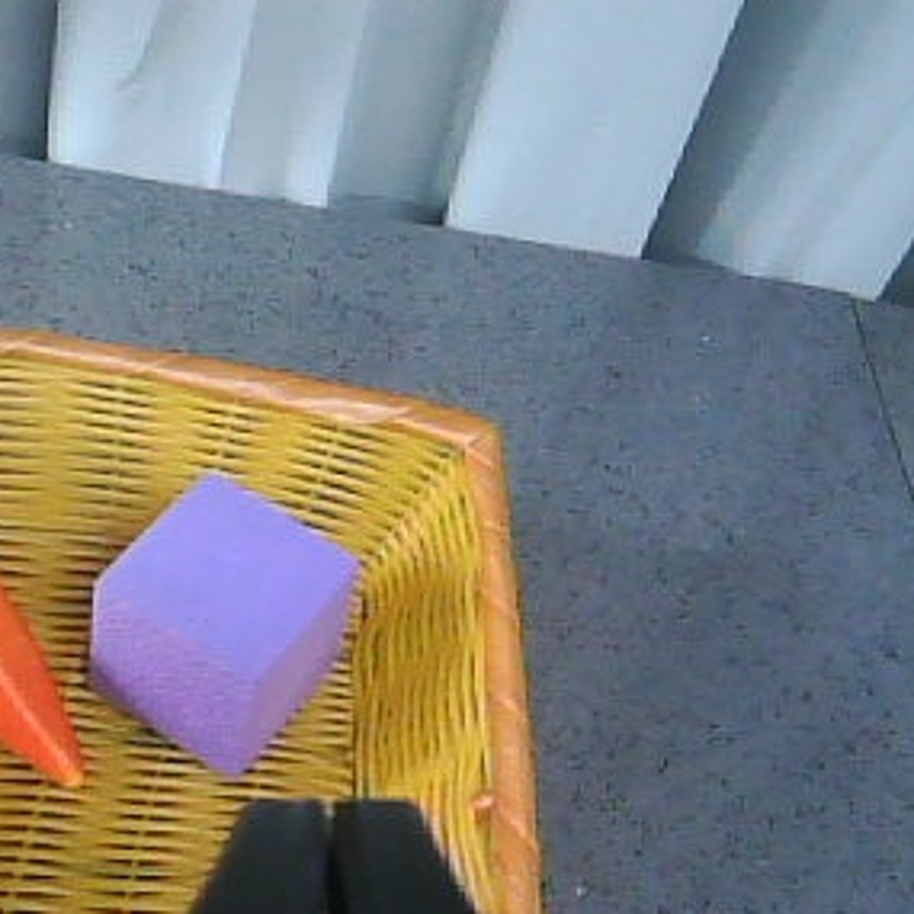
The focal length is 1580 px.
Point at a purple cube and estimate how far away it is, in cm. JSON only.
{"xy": [226, 601], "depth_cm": 47.8}
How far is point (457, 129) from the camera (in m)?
0.710
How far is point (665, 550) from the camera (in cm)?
62.8
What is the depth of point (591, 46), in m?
0.649
